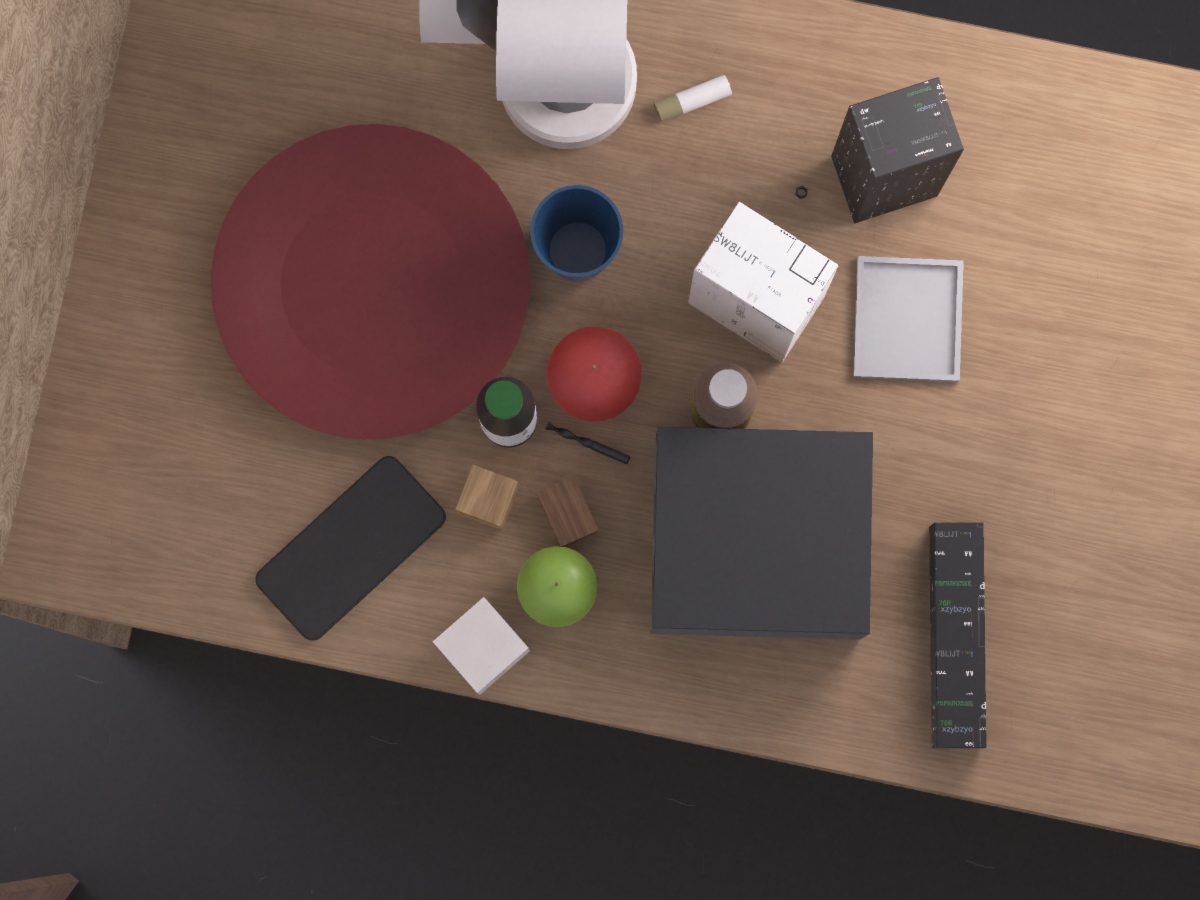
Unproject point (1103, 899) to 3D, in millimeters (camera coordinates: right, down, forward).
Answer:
(538, 480, 3346)

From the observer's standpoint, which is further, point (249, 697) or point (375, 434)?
point (249, 697)

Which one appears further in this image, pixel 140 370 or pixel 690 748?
pixel 690 748

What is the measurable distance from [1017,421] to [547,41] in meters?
0.576

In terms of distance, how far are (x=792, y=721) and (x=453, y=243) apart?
495mm

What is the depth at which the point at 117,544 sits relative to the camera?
8.638ft

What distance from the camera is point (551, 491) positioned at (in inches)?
102.88

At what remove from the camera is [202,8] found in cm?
268.3

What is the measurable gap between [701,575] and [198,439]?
0.449m

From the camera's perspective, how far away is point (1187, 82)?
8.777 ft

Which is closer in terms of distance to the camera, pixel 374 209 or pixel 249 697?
pixel 374 209

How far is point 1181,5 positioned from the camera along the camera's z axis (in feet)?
11.323

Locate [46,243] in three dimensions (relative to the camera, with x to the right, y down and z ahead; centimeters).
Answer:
(-45.0, -16.8, 254.5)

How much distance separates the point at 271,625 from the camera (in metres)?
2.626

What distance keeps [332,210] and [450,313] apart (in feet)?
0.440

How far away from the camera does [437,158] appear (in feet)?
8.693

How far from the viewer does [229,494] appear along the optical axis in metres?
2.638
